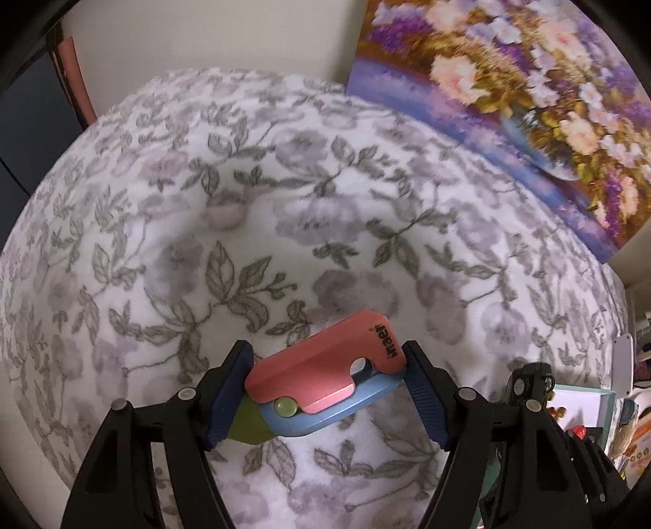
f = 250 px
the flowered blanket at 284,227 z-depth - 0.211 m
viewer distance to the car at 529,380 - 0.107 m
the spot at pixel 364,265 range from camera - 0.206 m
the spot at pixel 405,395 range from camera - 0.170 m
